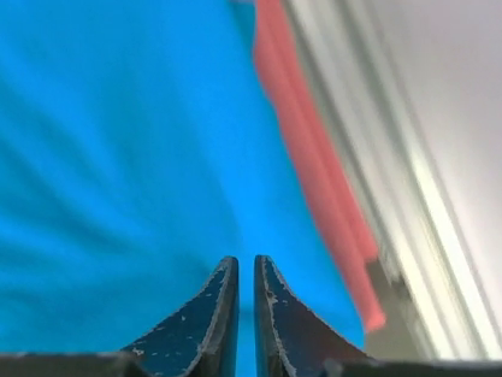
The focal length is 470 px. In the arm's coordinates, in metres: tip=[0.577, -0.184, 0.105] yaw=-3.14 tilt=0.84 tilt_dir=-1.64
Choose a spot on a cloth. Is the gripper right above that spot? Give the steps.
Cloth: pixel (80, 148)
Going straight down, the gripper lands at: (238, 247)
Error right in the image ~ -0.065 m
Error up in the image ~ 0.040 m
Image right, in the arm's axes = (cos(yaw), sin(yaw)) = (cos(-3.14), sin(-3.14)) = (-1.000, -0.002)
Image up, in the arm's axes = (-sin(yaw), cos(yaw)) = (0.002, -1.000)
Move = error right * image right + error up * image up = -0.065 * (-1.000, -0.002) + 0.040 * (0.002, -1.000) = (0.065, -0.040) m
Target = tip + move = (0.577, -0.184) + (0.065, -0.040) = (0.642, -0.224) m
Length of the move = sqrt(0.065**2 + (-0.040)**2) = 0.076 m
Lined up (within 0.02 m)? 0.076 >= 0.02, so no
